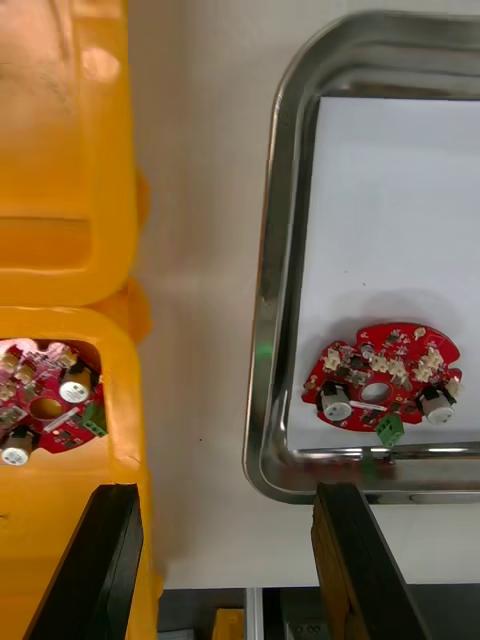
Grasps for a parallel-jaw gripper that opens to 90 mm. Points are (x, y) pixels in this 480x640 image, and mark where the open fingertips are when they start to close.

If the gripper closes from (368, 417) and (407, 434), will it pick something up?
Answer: Yes

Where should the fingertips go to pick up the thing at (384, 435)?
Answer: [[368, 418], [407, 433]]

